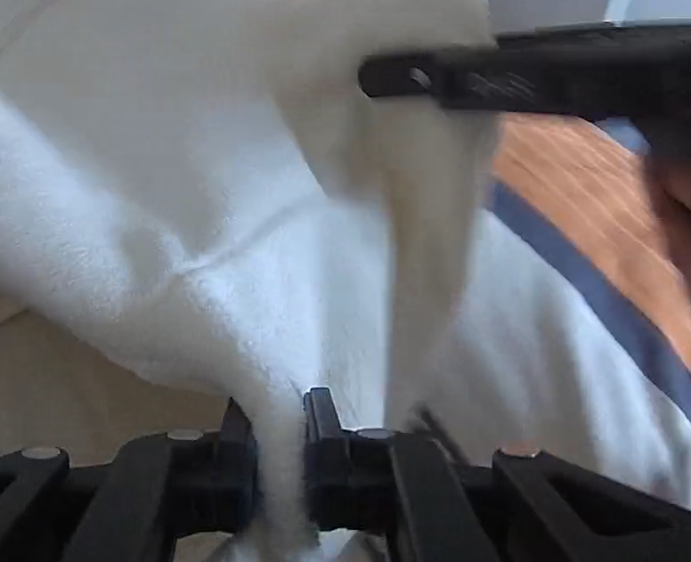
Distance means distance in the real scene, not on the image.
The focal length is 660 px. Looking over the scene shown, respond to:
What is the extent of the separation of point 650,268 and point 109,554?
0.396m

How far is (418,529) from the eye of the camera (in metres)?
0.073

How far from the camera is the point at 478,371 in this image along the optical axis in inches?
12.43

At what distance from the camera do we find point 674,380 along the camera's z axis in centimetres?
32.7

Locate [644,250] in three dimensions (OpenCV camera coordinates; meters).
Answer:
(0.197, -0.018, 0.407)

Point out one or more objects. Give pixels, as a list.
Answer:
- cream-white fleecy garment (105, 163)

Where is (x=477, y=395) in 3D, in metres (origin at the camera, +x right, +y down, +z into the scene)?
(0.063, 0.054, 0.306)

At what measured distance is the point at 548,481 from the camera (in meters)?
0.086

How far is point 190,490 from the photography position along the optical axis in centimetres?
9.0

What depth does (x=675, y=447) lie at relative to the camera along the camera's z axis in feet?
0.972

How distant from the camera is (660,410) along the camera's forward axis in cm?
31.1

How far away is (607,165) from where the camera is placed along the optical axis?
1.635ft
